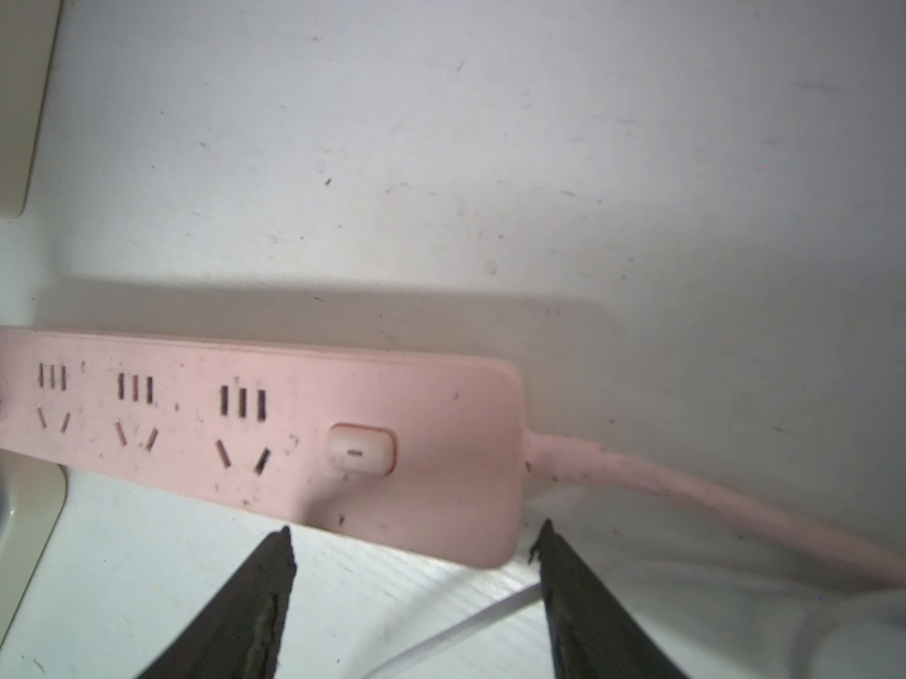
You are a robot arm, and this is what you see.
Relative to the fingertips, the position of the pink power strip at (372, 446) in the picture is higher.
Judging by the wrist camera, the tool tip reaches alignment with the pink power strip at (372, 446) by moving up.
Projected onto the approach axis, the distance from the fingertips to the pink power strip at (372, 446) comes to 1 cm.
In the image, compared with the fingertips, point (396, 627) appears lower.
